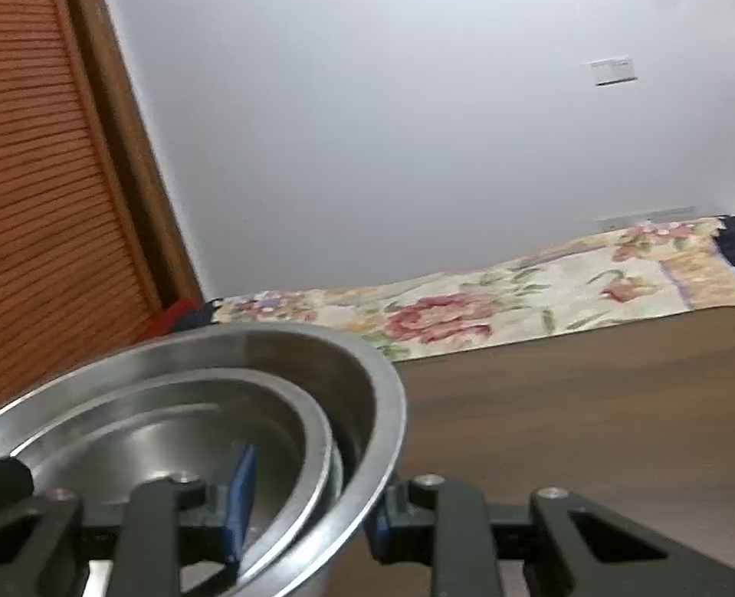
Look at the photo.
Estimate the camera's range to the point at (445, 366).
46.4 centimetres.
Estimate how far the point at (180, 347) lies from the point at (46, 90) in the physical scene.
130.2 centimetres.
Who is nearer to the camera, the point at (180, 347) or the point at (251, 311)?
The point at (180, 347).
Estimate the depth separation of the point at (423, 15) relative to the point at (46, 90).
81.7 centimetres.
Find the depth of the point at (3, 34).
102.3 centimetres.
